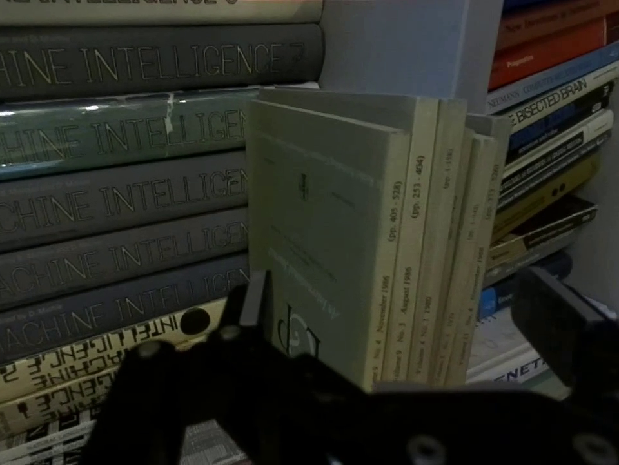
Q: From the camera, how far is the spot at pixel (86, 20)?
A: 24.9cm
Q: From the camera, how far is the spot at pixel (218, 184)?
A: 31.3cm
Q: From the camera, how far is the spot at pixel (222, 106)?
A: 29.4cm
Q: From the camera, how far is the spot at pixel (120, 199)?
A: 28.6cm
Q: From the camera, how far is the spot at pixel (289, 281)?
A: 27.8cm
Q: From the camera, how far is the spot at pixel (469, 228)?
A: 19.8cm
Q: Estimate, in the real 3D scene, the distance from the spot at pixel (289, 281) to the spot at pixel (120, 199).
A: 12.2cm
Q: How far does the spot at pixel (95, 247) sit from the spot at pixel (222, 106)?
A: 12.6cm
